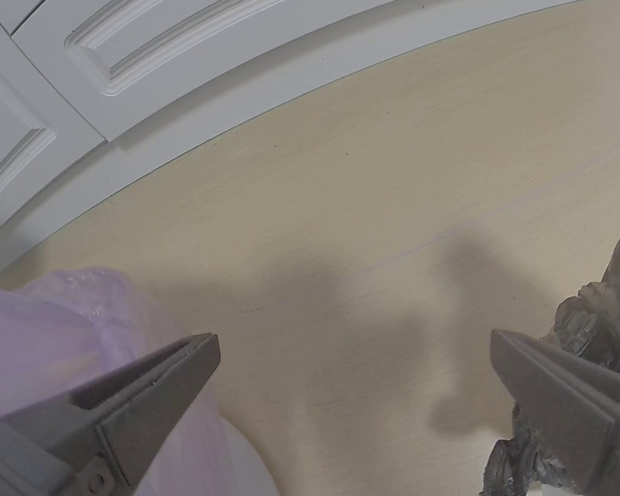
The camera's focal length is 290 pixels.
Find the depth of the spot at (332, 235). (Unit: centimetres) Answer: 24.8
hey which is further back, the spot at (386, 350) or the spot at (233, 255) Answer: spot at (233, 255)
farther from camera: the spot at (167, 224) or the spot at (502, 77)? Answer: spot at (167, 224)
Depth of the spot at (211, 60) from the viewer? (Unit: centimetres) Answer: 28.7
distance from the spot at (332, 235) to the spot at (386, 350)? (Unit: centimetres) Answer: 10.2
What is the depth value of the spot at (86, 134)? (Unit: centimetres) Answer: 32.8
